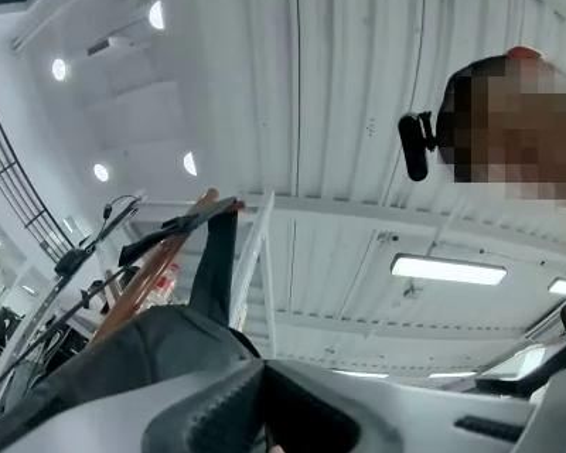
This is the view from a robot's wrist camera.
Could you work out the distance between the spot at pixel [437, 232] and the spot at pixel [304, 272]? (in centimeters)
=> about 138.5 cm
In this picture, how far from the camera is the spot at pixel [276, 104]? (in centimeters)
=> about 137.7 cm
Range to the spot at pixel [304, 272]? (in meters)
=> about 2.373 m
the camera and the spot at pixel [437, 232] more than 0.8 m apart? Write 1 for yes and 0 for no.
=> 1
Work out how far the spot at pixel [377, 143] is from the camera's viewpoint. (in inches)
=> about 56.8 in
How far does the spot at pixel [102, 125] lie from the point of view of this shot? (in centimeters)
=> about 153.0 cm
